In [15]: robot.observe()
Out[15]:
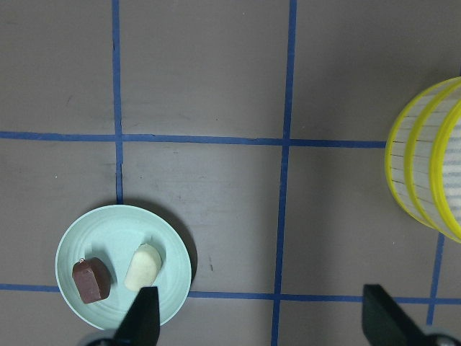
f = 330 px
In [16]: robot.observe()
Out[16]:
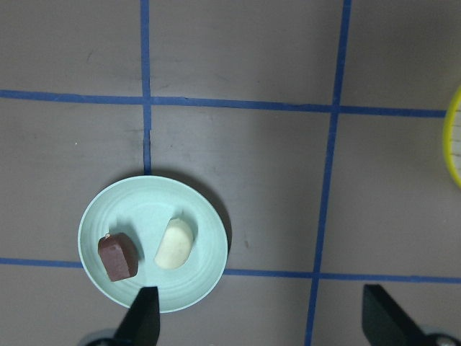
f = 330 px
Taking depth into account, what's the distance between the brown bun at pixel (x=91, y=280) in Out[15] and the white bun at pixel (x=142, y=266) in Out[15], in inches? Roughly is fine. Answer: About 3 inches.
